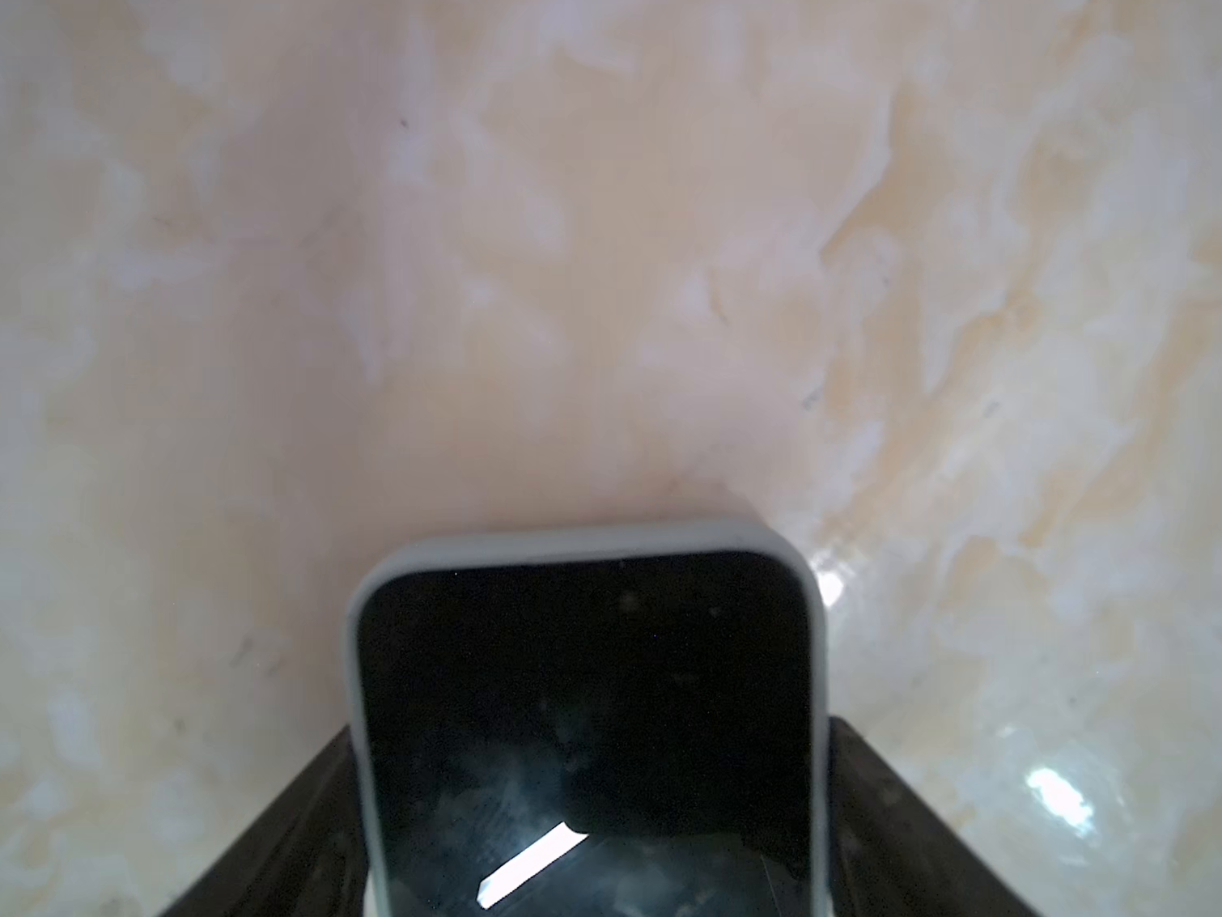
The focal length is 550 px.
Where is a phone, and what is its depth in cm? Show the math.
Pixel: (587, 681)
Edge pixels: (353, 736), (826, 734)
Size in pixels = √((826 − 353)² + (736 − 734)²) = 473 px
True size ≈ 7.2 cm
Depth = focal length × true size / size in pixels = 550 × 7.2 / 473 = 8.4 cm
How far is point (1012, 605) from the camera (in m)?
0.097
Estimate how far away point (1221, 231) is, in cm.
9.1
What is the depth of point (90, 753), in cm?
9.7
